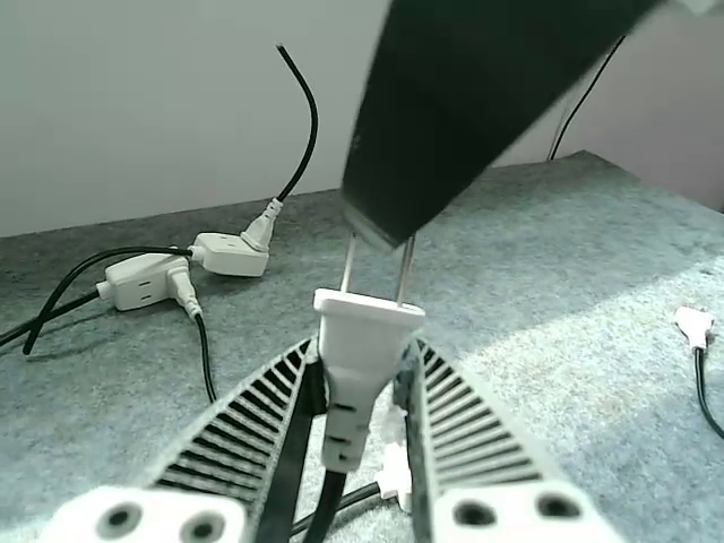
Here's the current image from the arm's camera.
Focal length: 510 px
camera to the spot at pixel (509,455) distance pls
roughly 9 centimeters

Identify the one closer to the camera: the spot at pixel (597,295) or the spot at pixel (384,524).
the spot at pixel (384,524)

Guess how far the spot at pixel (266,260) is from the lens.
roughly 38 centimeters

